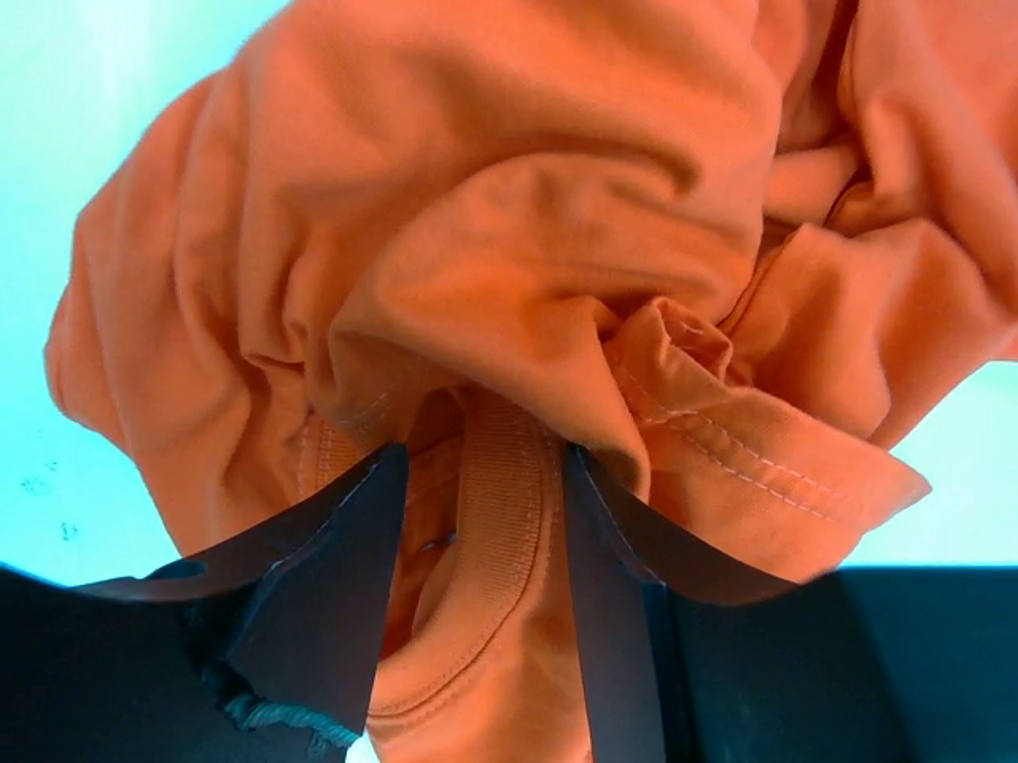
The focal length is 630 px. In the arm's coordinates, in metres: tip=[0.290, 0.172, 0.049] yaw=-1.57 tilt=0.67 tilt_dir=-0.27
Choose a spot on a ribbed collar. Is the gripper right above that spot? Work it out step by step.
Ribbed collar: at (506, 477)
Where the gripper would land: (483, 460)
Offset right in the image ≈ 0.004 m
Offset up in the image ≈ -0.001 m
Image right, in the arm's axes = (cos(yaw), sin(yaw)) = (cos(-1.57), sin(-1.57)) = (0.001, -1.000)
Image up, in the arm's axes = (-sin(yaw), cos(yaw)) = (1.000, 0.001)
Move = offset right × image right + offset up × image up = 0.004 × (0.001, -1.000) + (-0.001) × (1.000, 0.001) = (-0.001, -0.004) m
Goal = tip + move = (0.290, 0.172) + (-0.001, -0.004) = (0.289, 0.168) m
Length of the move = √((-0.001)² + (-0.004)²) = 0.004 m
Lined up (within 0.02 m)? 0.004 < 0.02, so yes
